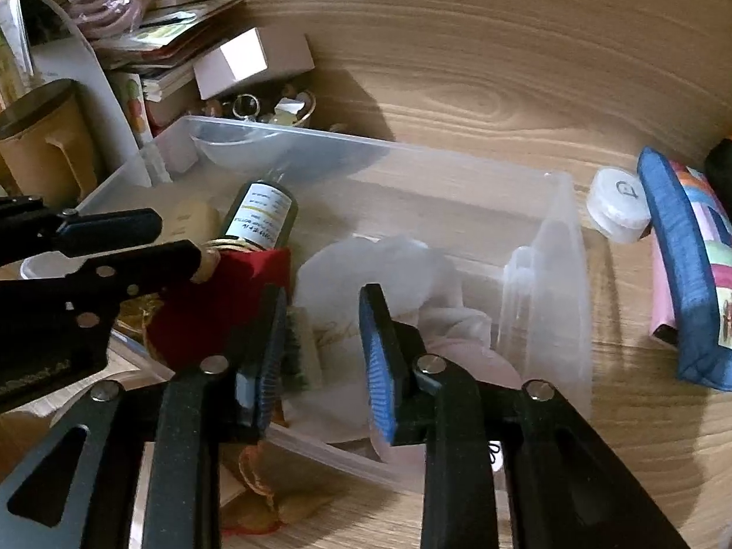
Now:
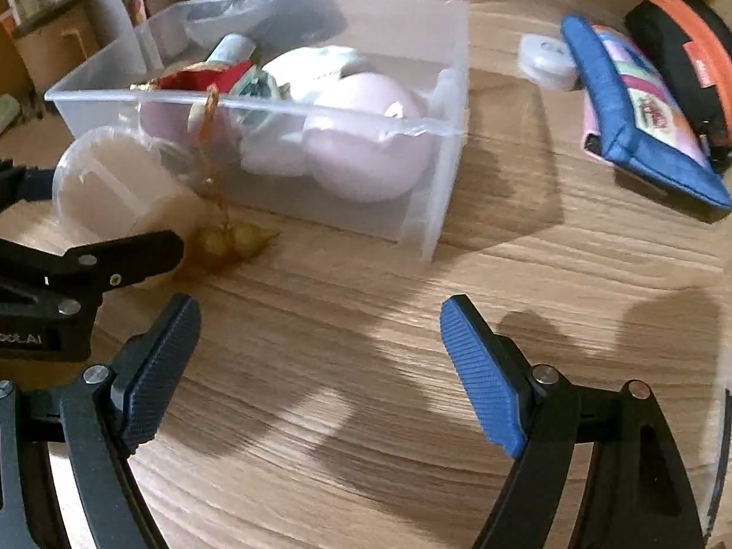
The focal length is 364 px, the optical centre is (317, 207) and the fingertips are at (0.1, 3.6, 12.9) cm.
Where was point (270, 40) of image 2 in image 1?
[306, 181]
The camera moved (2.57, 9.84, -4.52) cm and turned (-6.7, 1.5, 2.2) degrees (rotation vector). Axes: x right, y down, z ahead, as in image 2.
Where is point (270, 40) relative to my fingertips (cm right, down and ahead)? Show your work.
Match in image 1: (306, 181)
Lens distortion: too large to triangulate
Depth ≈ 28.4 cm
Right of the camera ≈ -4.0 cm
Down from the camera ≈ -14.2 cm
From the fingertips = (right, down, depth) - fingertips = (-4.0, -14.2, 28.4) - (0.1, 3.6, 12.9) = (-4.1, -17.8, 15.5) cm
Would closing now pinch that exact spot? no
